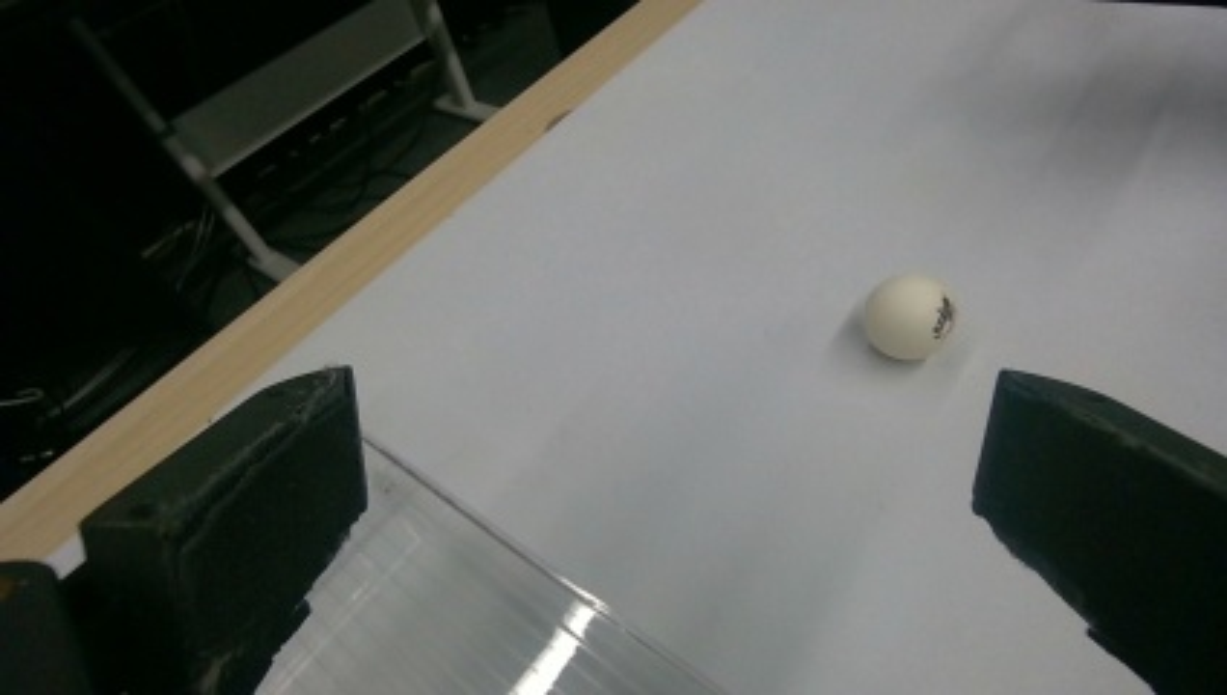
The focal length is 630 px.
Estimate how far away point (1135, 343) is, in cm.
28.6
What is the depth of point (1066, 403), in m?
0.07
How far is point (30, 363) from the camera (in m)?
1.26
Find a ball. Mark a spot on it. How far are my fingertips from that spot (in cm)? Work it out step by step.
Where the fingertips would meet: at (667, 389), depth ≈ 11.4 cm
Ball: at (910, 317), depth ≈ 27.7 cm
Ahead = object depth - fingertip depth = 27.7 - 11.4 = 16.3 cm
Right of the fingertips ≈ 12.1 cm
Down from the fingertips ≈ -2.1 cm
Straight-line distance = √(ahead² + right² + down²) = √(16.3² + 12.1² + (-2.1)²) = 20.4 cm
